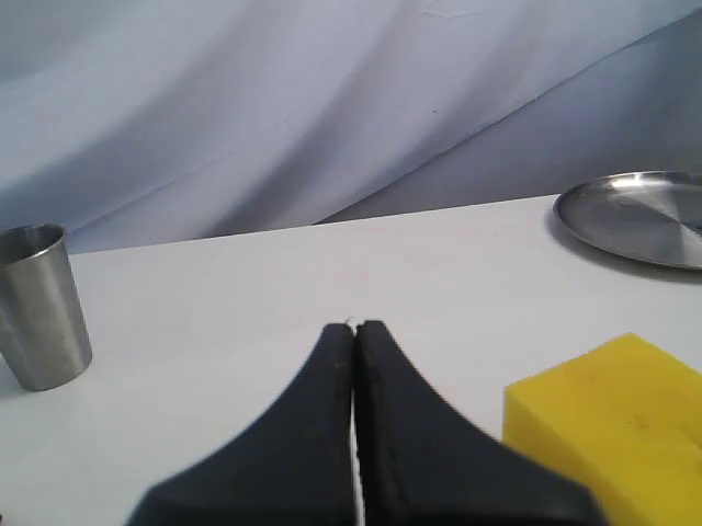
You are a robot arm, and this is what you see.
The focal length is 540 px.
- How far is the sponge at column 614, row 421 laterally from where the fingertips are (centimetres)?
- Looks like 10.9 cm right.
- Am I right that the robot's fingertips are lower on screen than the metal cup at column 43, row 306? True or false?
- True.
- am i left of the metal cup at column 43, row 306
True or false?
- false
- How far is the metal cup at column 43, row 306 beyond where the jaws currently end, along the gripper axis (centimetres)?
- 27.4 cm ahead.
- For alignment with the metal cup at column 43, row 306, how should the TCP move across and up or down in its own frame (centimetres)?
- Move the gripper 23.7 cm left and 12.4 cm down.
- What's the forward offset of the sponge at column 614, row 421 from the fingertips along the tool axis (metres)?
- Roughly 0.085 m.
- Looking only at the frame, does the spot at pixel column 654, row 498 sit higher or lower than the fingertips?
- In the frame, the spot at pixel column 654, row 498 appears lower than the fingertips.
